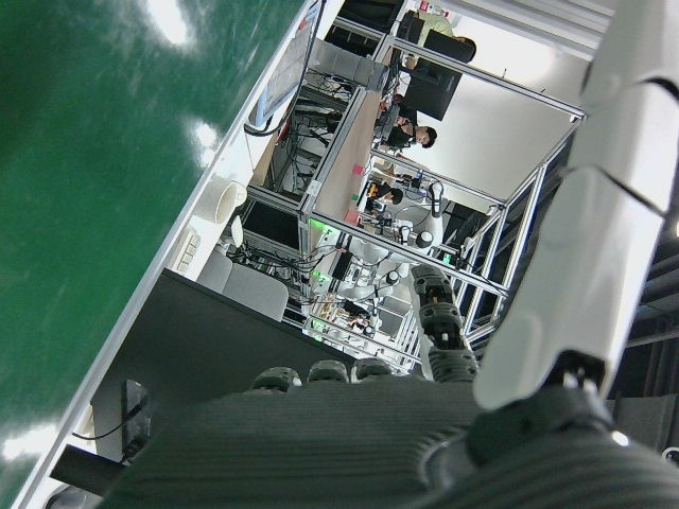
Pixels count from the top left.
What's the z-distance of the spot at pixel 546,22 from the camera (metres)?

0.609 m

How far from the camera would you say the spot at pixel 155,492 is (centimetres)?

7.7 cm

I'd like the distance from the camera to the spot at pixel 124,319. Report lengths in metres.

0.243 m

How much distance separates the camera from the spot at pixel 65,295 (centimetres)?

18.8 cm

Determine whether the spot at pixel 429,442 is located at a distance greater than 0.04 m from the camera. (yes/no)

yes

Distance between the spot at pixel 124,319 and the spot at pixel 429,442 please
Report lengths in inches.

7.9 in

